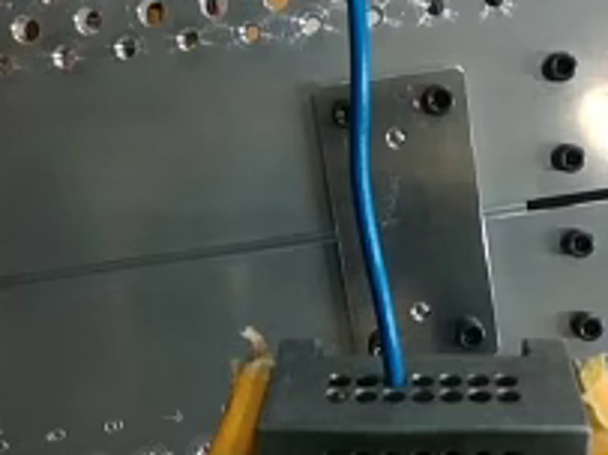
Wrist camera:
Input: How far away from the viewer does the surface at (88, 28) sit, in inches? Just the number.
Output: 12.0
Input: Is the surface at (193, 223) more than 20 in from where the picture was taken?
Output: no
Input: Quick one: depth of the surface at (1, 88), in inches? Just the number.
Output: 12.1
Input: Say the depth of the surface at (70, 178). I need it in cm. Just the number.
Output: 30.9
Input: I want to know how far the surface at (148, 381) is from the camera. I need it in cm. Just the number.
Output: 31.8
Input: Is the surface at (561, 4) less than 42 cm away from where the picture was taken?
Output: yes
